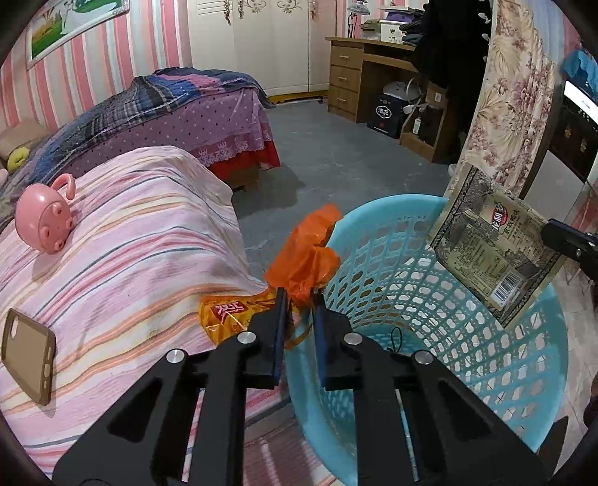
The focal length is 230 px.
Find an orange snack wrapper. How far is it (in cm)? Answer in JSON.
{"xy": [304, 265], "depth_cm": 11.2}
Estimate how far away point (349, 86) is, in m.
1.553
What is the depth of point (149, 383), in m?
0.050
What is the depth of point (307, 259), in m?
0.112
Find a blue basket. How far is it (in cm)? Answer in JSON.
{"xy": [389, 279], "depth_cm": 25.1}
